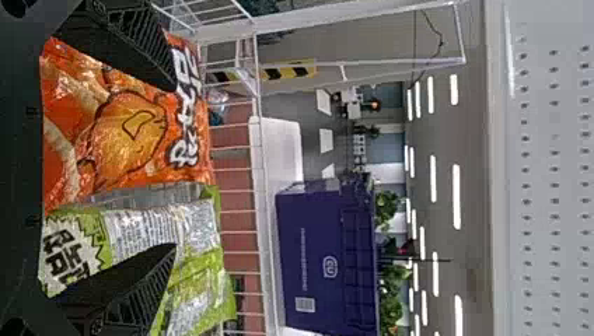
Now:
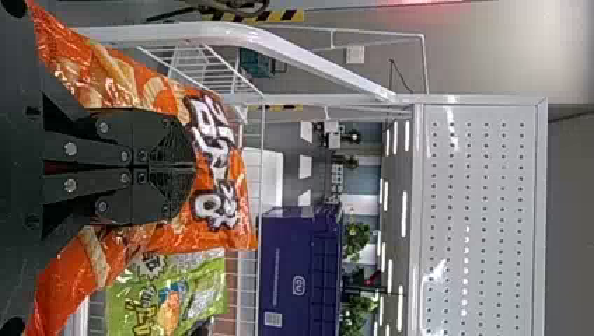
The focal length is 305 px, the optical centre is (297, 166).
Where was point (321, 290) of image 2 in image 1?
[355, 270]
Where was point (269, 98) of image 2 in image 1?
[259, 23]
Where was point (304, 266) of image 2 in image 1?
[335, 245]
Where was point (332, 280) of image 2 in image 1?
[368, 258]
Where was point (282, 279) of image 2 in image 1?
[310, 261]
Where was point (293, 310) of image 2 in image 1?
[326, 293]
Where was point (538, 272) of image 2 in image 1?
out of view
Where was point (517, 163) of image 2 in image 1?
out of view
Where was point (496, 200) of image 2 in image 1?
out of view
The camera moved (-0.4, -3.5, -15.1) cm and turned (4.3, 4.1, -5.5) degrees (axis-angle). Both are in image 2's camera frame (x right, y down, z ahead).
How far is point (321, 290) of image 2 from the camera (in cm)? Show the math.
Match in image 1: (355, 270)
Lens distortion: small
Without the rotation = (355, 270) rotated by (-4.3, -4.1, 5.5) degrees = (323, 299)
Parallax in y = 299 - 290 = 9 px, too small to triangulate
Estimated depth ~ 112.2 cm
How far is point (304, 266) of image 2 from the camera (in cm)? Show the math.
Match in image 1: (335, 245)
Lens distortion: small
Without the rotation = (335, 245) rotated by (-4.3, -4.1, 5.5) degrees = (305, 272)
Parallax in y = 272 - 266 = 6 px, too small to triangulate
Estimated depth ~ 113.8 cm
